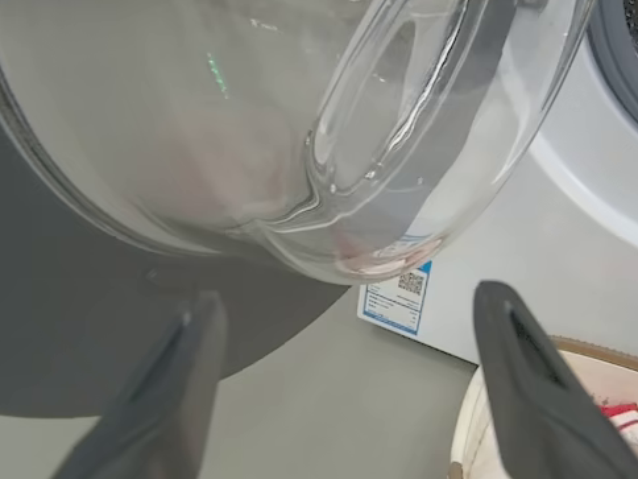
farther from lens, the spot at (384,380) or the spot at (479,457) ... the spot at (384,380)
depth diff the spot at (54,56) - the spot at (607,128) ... -12 inches
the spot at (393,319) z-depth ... 27 inches
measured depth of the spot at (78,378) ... 10 inches
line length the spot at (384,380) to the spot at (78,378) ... 17 inches
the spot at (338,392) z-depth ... 25 inches
